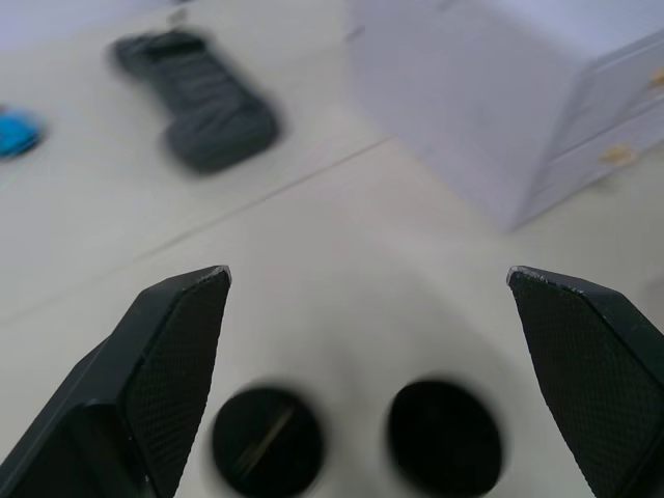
So how far away from us is the spot at pixel (x=652, y=103) in this picture (centimeters)?
Answer: About 24.4 cm
So how far away from us is the spot at pixel (x=597, y=190) in this picture (centimeters)?
Answer: About 28.1 cm
So how far away from us is the spot at pixel (x=502, y=206) in this picture (centimeters)?
Answer: About 26.0 cm
So how far away from us is the spot at pixel (x=596, y=467) in this picture (centimeters)?
Answer: About 6.8 cm
So how far away from us is the spot at pixel (x=642, y=328) in this picture (centimeters)?
Answer: About 6.5 cm
So how far away from us is the spot at pixel (x=571, y=412) in this picture (centimeters)?
Answer: About 7.5 cm
